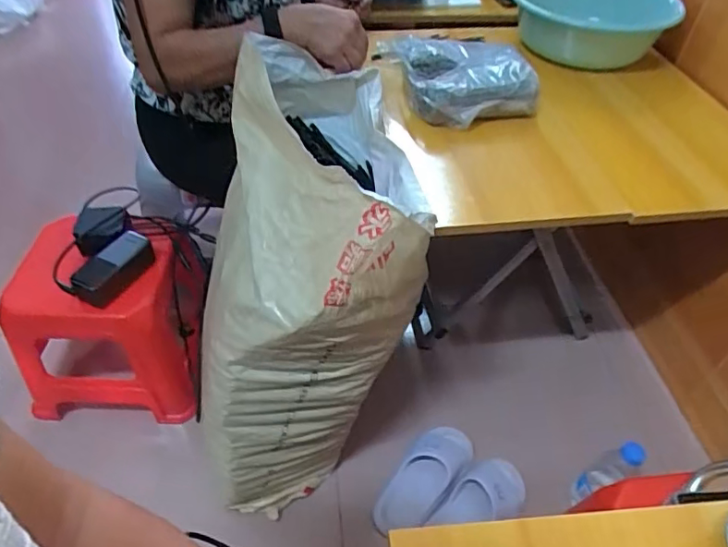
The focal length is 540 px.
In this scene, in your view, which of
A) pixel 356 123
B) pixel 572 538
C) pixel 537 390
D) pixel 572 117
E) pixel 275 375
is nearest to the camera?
pixel 572 538

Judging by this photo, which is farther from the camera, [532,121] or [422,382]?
[422,382]

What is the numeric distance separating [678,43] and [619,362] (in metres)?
0.66

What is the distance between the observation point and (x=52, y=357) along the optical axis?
3.137ft

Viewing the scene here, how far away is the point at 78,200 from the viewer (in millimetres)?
1742

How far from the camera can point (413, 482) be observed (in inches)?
36.84

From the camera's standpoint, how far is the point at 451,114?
33.72 inches

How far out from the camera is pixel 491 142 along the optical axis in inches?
35.45

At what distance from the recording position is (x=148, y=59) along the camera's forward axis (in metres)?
0.74

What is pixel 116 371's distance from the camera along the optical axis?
1066 mm

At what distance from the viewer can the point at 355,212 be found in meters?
0.54

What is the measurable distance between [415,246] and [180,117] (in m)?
0.47

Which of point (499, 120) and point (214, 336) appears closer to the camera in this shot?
point (214, 336)

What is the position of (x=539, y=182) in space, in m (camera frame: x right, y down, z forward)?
(0.286, -0.149, 0.892)

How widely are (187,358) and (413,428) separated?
1.584 feet

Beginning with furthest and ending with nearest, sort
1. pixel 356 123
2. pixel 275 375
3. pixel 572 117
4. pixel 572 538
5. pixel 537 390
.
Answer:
pixel 537 390 → pixel 572 117 → pixel 356 123 → pixel 275 375 → pixel 572 538

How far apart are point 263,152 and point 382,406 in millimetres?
687

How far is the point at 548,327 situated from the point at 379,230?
2.725ft

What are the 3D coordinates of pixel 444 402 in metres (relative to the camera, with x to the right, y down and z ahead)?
(0.168, 0.268, 1.134)

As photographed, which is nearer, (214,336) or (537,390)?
(214,336)

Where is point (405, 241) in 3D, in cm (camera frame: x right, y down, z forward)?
(4.4, -3.4, 58.0)

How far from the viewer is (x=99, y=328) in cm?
82.5

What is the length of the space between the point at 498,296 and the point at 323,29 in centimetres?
68.0
